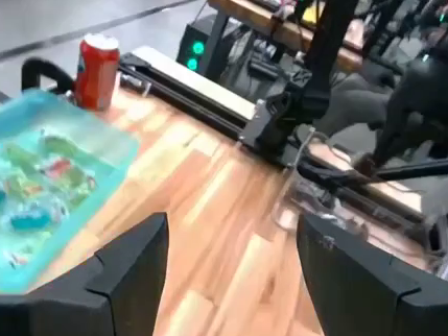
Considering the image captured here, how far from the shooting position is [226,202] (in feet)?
1.835

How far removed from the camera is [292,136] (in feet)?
2.322

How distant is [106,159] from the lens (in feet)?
1.721

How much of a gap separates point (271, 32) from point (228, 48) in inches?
28.76

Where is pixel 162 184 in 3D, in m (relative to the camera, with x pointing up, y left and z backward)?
(-0.028, 0.099, -0.537)

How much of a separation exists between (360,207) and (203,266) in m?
0.372

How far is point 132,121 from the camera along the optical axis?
0.626 metres

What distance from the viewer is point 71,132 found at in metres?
0.519

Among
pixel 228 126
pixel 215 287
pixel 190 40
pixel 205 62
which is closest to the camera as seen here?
pixel 215 287

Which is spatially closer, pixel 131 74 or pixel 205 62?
pixel 131 74

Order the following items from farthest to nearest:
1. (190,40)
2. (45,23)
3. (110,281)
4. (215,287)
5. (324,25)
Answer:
(45,23)
(190,40)
(324,25)
(215,287)
(110,281)

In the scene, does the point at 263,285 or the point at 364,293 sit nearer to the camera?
the point at 364,293

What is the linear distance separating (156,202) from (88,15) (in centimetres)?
295.7

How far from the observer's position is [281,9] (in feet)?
5.298

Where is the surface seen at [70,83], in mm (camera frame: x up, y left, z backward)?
(152, 278, -596)

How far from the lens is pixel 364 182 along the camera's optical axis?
2.211 feet

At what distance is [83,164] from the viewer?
50.0 cm

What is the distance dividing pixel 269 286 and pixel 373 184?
0.390 m

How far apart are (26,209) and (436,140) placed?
49.0cm

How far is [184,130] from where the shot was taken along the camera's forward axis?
2.178 ft

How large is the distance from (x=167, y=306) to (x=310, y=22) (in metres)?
1.516

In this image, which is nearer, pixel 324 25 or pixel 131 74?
pixel 324 25

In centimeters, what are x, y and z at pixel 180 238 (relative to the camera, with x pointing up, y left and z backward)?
(-9.9, 6.2, -47.3)
